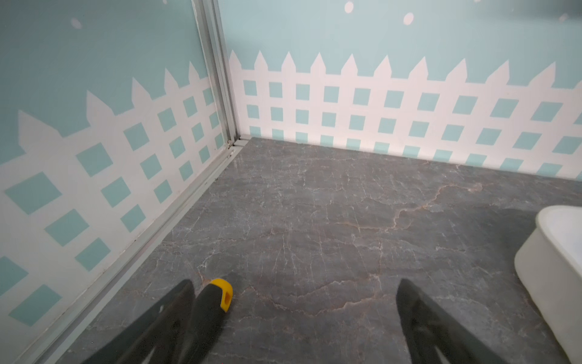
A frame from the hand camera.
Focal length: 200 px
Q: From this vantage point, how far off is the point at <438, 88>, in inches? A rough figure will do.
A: It's 14in away.
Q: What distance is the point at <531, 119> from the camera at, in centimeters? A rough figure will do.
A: Its depth is about 35cm.
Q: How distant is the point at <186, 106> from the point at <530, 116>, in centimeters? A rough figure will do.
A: 61cm
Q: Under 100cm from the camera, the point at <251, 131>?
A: Yes
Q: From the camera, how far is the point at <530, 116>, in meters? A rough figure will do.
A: Approximately 0.35m.
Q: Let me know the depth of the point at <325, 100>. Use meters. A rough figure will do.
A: Estimated at 0.43m.
